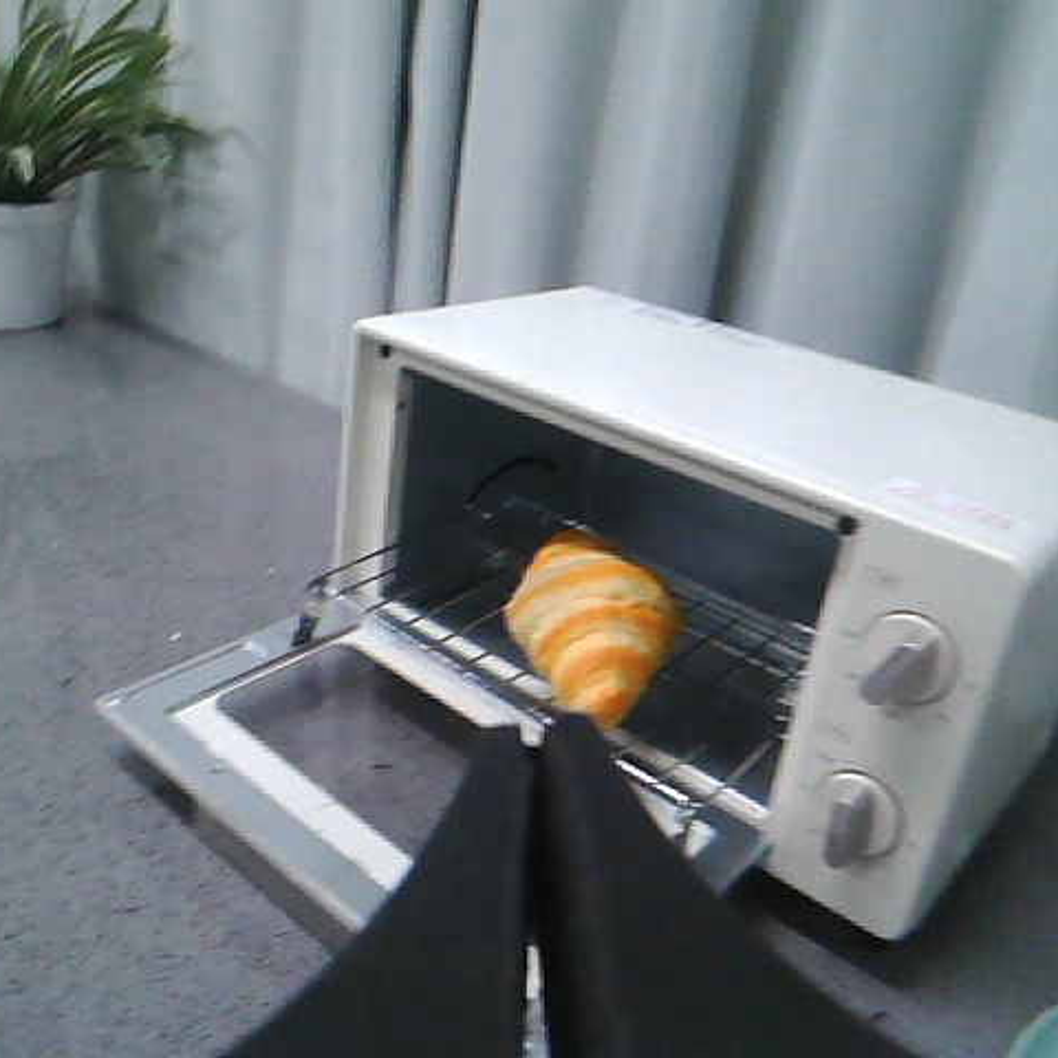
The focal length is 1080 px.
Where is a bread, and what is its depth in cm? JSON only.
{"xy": [589, 616], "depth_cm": 51.0}
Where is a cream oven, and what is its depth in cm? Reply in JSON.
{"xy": [889, 549], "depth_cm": 42.1}
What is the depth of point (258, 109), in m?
1.051
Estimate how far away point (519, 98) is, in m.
0.828
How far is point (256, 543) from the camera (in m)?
0.784
